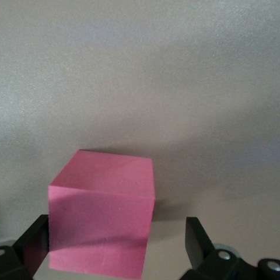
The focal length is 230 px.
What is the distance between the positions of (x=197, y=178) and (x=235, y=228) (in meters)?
0.059

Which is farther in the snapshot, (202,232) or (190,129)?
(190,129)

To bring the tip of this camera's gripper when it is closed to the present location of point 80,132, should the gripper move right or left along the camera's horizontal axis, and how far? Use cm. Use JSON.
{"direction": "left", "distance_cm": 3.1}

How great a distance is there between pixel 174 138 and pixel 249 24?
0.090 m

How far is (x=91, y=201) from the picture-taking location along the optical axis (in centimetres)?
12.4

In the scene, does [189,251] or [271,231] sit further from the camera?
[271,231]

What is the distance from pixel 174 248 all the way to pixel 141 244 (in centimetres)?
8.4

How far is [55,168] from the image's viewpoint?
0.183 meters

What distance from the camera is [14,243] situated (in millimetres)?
114

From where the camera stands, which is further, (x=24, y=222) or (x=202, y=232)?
(x=24, y=222)

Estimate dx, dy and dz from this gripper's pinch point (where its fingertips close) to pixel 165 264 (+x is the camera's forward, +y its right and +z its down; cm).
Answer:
(4.3, 3.9, 5.0)

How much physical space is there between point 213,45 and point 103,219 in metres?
0.133

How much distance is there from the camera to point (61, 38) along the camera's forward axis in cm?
15.5

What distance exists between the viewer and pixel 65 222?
0.128m

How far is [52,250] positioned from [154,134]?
103 mm

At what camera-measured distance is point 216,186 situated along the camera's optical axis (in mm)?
183

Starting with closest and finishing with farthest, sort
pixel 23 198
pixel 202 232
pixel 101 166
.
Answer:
1. pixel 202 232
2. pixel 101 166
3. pixel 23 198

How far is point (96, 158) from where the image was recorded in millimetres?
166

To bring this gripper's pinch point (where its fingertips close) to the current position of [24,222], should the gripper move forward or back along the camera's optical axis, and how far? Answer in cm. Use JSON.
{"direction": "forward", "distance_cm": 3.6}

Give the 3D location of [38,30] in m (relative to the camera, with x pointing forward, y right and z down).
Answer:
(0.154, -0.070, -0.076)

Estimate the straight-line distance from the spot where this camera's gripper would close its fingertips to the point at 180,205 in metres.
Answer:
0.056

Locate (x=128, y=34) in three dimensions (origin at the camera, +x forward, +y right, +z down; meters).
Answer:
(0.153, -0.008, -0.071)

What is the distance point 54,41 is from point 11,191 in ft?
0.425

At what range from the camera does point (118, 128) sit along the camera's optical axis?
0.172 meters

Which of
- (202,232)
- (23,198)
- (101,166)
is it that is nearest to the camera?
(202,232)

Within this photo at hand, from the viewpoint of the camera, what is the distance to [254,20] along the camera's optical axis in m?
0.149

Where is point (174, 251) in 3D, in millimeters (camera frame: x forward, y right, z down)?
(202, 31, 101)
